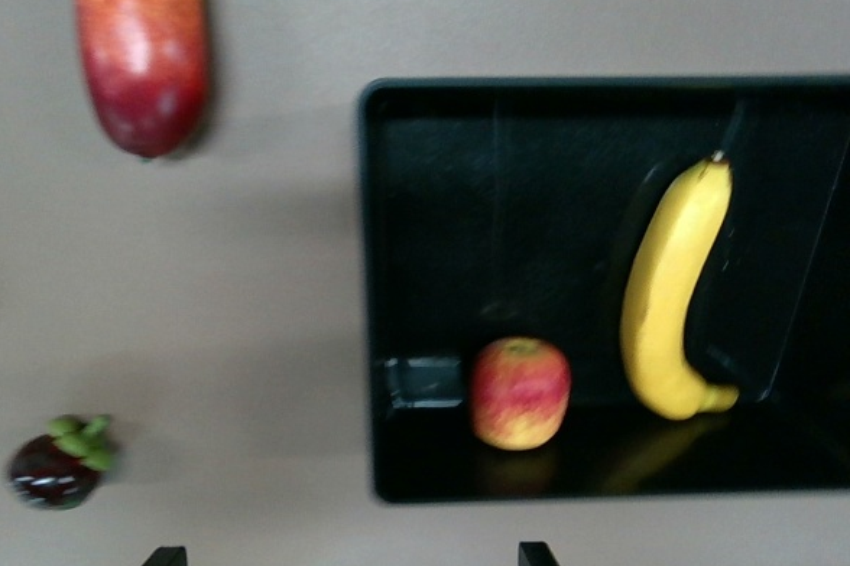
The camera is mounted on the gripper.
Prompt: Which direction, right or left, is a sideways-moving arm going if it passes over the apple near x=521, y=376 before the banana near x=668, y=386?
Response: right

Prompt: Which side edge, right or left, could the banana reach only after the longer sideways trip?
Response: left

